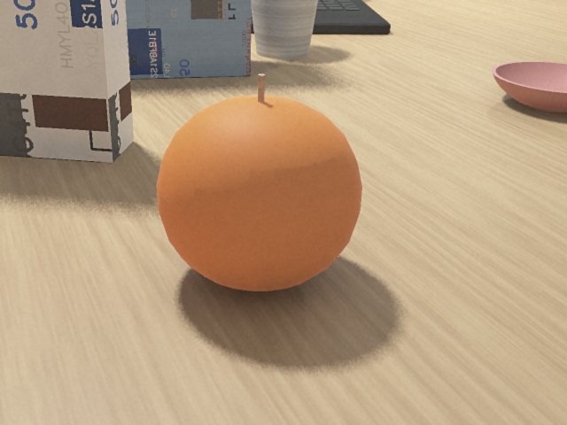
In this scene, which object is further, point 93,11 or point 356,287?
point 93,11

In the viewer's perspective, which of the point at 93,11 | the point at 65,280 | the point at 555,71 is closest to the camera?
the point at 65,280

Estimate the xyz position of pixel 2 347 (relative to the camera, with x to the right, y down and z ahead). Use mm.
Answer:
(-98, 47, 251)

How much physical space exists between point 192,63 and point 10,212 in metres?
0.269

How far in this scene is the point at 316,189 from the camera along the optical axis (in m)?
0.253

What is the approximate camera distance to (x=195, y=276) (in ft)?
0.981

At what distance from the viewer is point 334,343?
0.259 meters

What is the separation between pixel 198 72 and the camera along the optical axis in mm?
587

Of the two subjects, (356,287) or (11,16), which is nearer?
(356,287)

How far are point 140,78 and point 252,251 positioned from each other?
0.363 metres

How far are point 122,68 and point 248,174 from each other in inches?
7.84

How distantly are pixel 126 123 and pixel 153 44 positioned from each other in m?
0.162

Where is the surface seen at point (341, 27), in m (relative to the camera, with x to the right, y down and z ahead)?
(0.061, -0.195, 0.763)

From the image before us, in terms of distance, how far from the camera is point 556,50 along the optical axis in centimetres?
72.3

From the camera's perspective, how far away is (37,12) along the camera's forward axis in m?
0.380

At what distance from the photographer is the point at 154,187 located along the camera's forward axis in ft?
1.256

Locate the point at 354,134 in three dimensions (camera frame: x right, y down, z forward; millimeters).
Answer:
(46, -51, 471)

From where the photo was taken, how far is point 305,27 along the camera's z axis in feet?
2.132

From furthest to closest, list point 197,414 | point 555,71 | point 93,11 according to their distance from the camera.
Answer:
point 555,71 → point 93,11 → point 197,414

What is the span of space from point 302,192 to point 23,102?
0.221 metres

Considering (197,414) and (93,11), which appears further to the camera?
(93,11)

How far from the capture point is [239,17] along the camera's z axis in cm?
57.6

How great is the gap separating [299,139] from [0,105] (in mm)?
224
